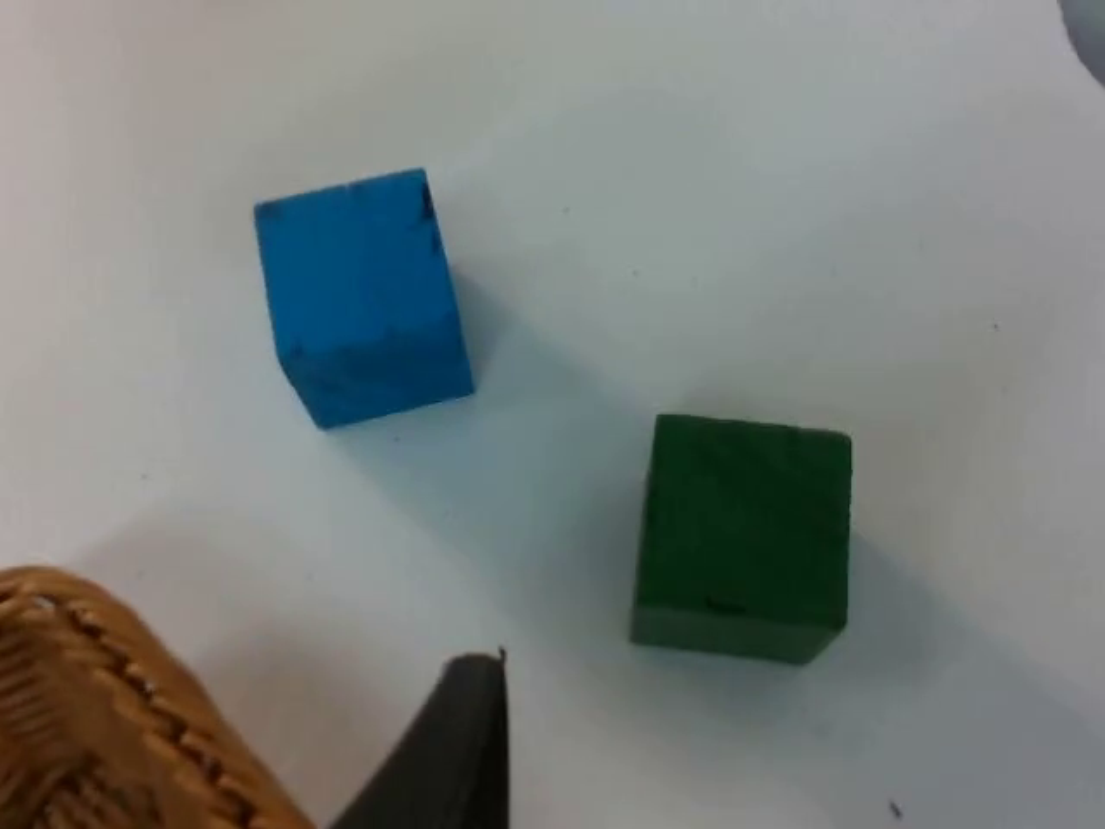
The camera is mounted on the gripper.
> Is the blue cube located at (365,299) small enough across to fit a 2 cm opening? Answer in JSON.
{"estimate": false}
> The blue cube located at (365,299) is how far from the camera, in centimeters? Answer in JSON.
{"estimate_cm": 27}
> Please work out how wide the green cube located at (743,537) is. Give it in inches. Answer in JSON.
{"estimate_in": 2}
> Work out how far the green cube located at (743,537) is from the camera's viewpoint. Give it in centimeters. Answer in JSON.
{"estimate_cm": 24}
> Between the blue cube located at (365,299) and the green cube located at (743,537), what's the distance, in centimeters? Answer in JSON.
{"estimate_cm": 11}
